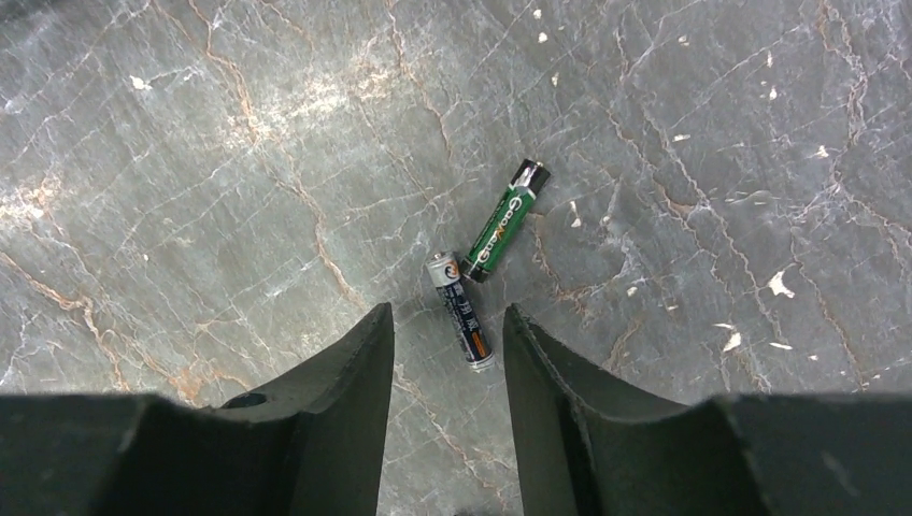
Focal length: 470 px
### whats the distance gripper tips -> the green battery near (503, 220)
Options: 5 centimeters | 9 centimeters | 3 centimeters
3 centimeters

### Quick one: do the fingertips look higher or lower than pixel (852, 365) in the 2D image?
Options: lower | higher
higher

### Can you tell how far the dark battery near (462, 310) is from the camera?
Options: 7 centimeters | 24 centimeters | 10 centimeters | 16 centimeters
16 centimeters

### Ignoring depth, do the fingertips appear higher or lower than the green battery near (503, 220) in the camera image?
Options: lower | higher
lower

